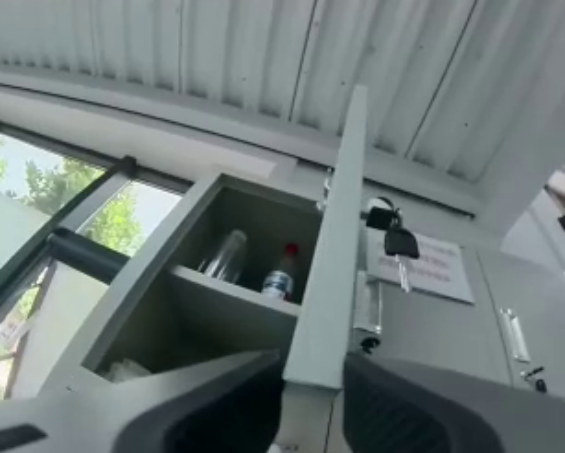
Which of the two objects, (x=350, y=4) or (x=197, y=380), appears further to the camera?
(x=350, y=4)

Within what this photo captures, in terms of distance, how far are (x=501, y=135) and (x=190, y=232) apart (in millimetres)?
1693

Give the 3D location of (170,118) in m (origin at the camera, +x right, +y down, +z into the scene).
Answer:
(-0.684, -0.640, 1.563)

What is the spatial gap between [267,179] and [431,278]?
37.9cm

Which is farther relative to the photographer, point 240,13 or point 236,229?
point 240,13

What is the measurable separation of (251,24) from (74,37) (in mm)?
1382

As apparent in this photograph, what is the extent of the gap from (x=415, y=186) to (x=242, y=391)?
1582mm

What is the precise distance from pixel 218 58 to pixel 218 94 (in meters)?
0.225

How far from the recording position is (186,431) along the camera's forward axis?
0.057 meters

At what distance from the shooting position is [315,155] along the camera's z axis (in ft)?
4.845

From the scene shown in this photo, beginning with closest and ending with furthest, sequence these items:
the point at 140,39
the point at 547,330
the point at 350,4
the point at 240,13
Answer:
the point at 547,330
the point at 350,4
the point at 240,13
the point at 140,39

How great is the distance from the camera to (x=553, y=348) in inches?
14.41

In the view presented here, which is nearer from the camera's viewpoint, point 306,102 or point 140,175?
point 306,102

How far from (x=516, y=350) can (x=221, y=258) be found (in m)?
0.580

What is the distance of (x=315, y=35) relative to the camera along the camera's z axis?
4.058ft

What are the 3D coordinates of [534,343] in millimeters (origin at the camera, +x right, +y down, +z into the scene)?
(459, 224, 374)

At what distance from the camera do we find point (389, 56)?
1210 millimetres

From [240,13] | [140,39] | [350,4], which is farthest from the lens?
[140,39]

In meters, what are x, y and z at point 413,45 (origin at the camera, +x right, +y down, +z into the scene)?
(0.638, -0.908, 1.136)

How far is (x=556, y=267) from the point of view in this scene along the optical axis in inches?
49.70

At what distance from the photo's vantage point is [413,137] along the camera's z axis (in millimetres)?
1450

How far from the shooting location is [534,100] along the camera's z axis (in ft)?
3.343

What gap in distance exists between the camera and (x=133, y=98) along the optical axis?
60.33 inches
